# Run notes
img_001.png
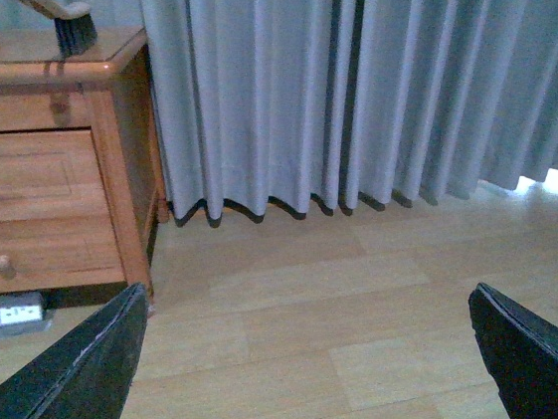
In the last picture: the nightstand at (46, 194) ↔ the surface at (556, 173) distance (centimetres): 153.2
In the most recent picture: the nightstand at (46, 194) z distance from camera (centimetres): 63.0
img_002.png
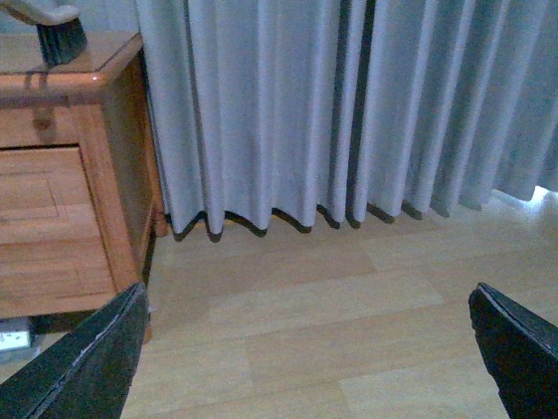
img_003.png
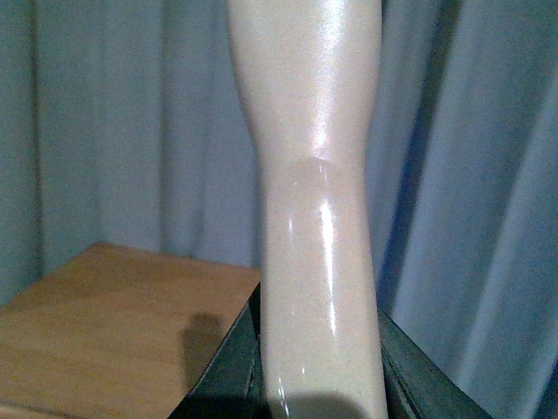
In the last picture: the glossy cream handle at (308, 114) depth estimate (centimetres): 8.4
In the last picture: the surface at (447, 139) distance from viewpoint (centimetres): 62.9
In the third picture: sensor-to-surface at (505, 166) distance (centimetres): 64.0
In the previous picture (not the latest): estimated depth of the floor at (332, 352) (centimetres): 76.9
